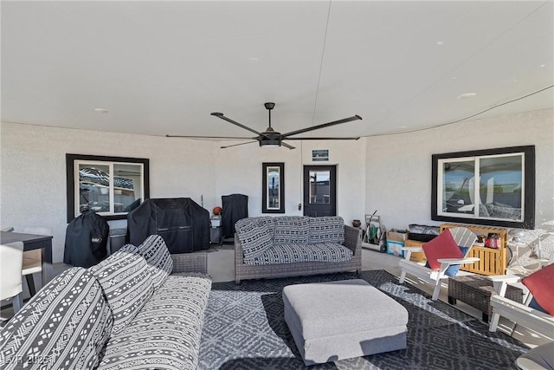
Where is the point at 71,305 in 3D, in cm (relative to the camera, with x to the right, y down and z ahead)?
(-115, 68, 149)

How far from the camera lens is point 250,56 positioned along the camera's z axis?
245cm

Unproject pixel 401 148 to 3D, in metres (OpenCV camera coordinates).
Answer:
(2.86, -0.84, 6.10)

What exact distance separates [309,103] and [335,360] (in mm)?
3116

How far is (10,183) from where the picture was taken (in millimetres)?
4746

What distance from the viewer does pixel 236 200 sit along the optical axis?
267 inches

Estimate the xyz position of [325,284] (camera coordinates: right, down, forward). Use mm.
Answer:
(526, 1090, 2904)

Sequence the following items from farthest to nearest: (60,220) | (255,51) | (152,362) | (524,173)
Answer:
(60,220)
(524,173)
(255,51)
(152,362)

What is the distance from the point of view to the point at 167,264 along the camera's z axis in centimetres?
291

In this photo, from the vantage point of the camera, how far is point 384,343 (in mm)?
2311

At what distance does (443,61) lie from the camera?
8.42ft

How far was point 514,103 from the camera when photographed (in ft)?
12.9

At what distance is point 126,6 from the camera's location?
68.3 inches

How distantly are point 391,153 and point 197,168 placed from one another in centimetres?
486

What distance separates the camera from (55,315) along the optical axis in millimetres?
1386

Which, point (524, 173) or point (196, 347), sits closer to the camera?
point (196, 347)

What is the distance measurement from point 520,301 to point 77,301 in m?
3.99

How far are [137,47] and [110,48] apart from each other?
0.23m

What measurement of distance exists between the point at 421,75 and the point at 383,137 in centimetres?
366

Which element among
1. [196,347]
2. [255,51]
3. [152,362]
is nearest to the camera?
[152,362]

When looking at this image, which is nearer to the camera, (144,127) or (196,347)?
(196,347)

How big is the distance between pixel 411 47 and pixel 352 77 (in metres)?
0.72
